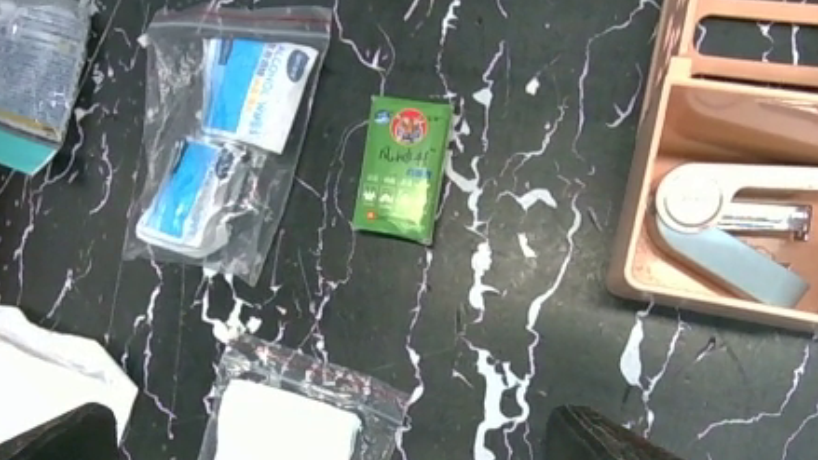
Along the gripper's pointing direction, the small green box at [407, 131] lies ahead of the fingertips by 17.7 cm.
